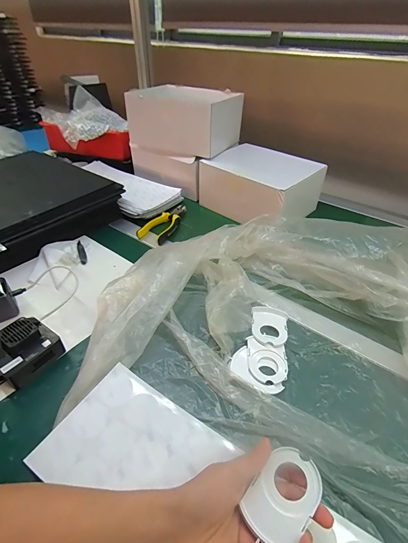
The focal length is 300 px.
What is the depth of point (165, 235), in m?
0.702
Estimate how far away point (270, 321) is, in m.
0.463
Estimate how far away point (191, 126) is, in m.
0.731
